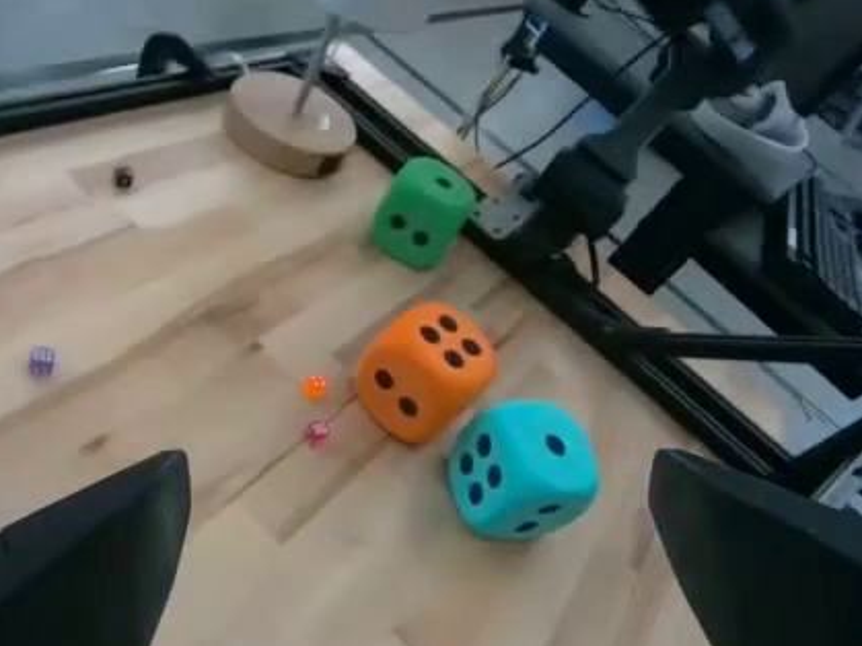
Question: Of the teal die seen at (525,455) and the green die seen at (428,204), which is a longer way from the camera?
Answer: the green die

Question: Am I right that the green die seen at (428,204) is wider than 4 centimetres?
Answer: yes

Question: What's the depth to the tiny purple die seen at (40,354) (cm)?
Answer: ~42.7 centimetres

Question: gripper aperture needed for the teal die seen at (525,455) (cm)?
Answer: ~10.8 centimetres

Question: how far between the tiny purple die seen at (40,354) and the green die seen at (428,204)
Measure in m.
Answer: ~0.366 metres

